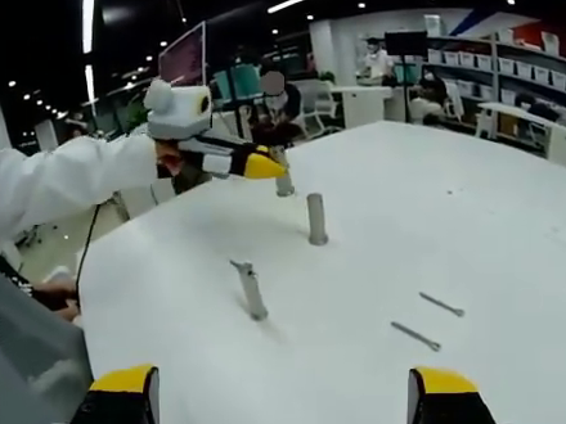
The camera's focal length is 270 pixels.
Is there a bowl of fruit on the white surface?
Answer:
No, there is no bowl of fruit on it.
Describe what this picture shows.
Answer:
A gripper with yellow tips reaches over a white table holding upright metal pins and two loose cotter pins, with an office-like room behind.
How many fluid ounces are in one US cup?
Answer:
8 fluid ounces
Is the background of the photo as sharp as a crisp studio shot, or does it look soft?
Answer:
The background looks soft and somewhat blurry.
I want to know how far the point located at x=61, y=181 is from the camera. Reply in plain English.
Answer:
The distance between the lens and the point located at x=61, y=181 is 25.9 cm.
